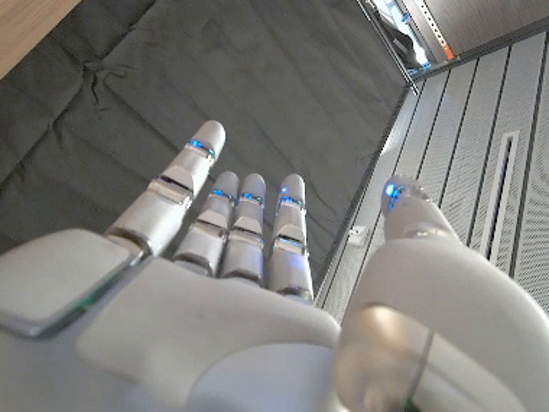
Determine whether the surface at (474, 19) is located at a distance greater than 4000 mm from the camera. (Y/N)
N.
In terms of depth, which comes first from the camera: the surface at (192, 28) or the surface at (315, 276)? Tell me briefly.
The surface at (192, 28), by the look of it.
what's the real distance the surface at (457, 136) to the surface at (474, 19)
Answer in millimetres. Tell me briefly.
736 mm
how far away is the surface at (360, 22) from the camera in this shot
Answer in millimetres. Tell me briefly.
Looks like 1069 mm.
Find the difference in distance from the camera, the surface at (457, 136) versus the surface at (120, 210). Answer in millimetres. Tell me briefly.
Roughly 1139 mm farther from the camera.
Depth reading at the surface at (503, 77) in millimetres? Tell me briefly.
Looks like 1806 mm.
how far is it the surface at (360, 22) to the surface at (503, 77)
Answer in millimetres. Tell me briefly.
Around 1320 mm.
